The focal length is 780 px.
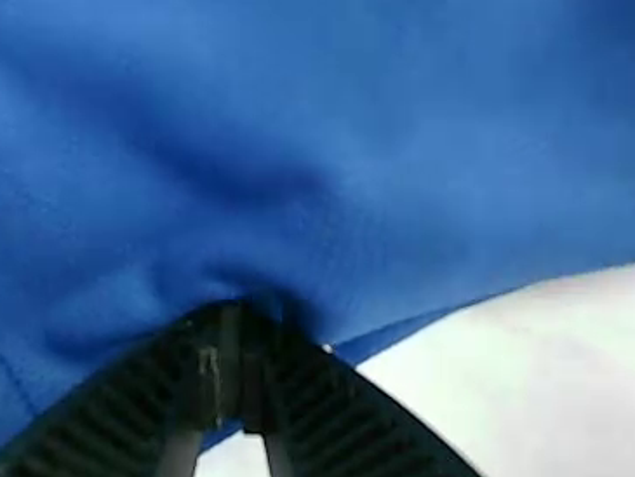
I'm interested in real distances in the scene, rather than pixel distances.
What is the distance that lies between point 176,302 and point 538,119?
6.3cm

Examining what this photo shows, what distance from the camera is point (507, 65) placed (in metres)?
0.120

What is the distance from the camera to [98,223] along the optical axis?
0.123 m

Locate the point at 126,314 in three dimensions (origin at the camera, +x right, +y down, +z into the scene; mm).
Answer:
(-31, 12, 125)

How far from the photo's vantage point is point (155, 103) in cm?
11.8

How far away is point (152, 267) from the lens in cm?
12.4

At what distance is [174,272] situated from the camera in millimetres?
124

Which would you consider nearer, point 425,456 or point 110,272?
point 425,456

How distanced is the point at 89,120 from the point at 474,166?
0.197 feet

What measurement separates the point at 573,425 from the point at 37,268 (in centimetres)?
9.4

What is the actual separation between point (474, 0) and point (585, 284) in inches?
1.95

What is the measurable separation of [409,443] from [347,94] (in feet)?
0.174

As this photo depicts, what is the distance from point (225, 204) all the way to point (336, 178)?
1.8 cm

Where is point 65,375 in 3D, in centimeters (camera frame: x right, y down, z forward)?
(-4.2, 2.3, 12.9)

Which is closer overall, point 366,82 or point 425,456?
point 425,456

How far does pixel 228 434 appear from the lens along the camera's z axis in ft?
0.452

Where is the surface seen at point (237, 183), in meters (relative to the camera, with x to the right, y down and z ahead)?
(-0.012, -0.009, 0.122)

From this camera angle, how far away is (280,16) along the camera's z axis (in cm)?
11.8

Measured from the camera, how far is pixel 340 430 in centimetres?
9.7

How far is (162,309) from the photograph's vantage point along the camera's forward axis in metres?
0.126
